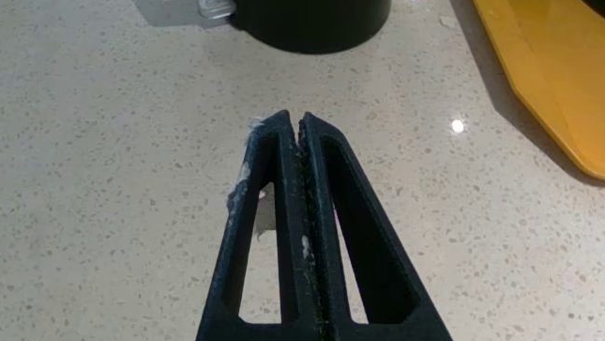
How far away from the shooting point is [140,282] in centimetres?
35.4

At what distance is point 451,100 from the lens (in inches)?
17.92

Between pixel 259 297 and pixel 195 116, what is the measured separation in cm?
14.6

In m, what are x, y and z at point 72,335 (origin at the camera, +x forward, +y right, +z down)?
(0.331, -0.132, 0.094)

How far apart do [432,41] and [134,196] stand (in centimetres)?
26.4

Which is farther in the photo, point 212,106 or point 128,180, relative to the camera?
point 212,106

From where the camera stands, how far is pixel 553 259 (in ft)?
1.28

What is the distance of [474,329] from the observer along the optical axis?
0.36 meters

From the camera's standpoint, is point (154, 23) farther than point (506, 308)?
Yes

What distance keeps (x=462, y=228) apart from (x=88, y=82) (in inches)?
11.14

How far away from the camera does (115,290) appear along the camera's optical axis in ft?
1.15

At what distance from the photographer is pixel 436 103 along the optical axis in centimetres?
45.2

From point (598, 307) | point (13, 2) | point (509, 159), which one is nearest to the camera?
point (598, 307)

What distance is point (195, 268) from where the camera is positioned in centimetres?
36.2

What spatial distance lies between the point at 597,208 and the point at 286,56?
23.9 cm

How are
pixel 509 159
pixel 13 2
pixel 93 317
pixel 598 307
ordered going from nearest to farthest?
pixel 93 317 < pixel 598 307 < pixel 509 159 < pixel 13 2

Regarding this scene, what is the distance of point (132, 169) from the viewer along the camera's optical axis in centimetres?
39.5

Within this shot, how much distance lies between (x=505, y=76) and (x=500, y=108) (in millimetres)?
33

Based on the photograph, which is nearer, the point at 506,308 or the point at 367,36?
the point at 506,308

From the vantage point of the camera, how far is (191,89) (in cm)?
43.9

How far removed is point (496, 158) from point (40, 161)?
31.3 centimetres

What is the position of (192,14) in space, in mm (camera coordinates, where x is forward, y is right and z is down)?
(483, -92, -128)

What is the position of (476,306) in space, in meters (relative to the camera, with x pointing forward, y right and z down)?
(0.367, 0.100, 0.079)
